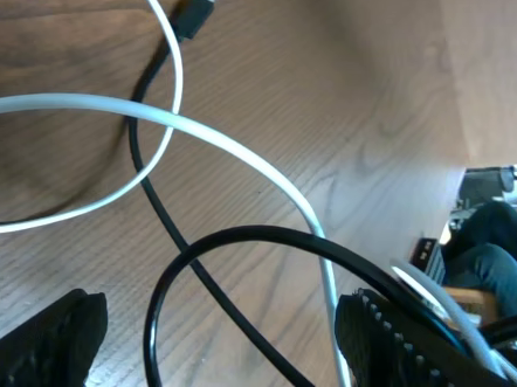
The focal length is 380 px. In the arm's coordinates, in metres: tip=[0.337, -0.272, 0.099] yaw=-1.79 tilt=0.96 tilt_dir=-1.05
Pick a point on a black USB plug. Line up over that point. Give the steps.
Black USB plug: at (195, 11)
Spot straight below the gripper: (44, 272)
Gap right in the image ~ 0.076 m
Gap up in the image ~ 0.154 m
Image right, in the arm's axes = (cos(yaw), sin(yaw)) = (cos(-1.79), sin(-1.79)) = (-0.217, -0.976)
Image up, in the arm's axes = (-sin(yaw), cos(yaw)) = (0.976, -0.217)
Move = gap right * image right + gap up * image up = 0.076 * (-0.217, -0.976) + 0.154 * (0.976, -0.217) = (0.134, -0.108) m
New position = tip + move = (0.337, -0.272) + (0.134, -0.108) = (0.471, -0.380) m
Distance to move = sqrt(0.134**2 + (-0.108)**2) = 0.172 m
Lined up before the move (within 0.02 m)? 0.172 >= 0.02, so no
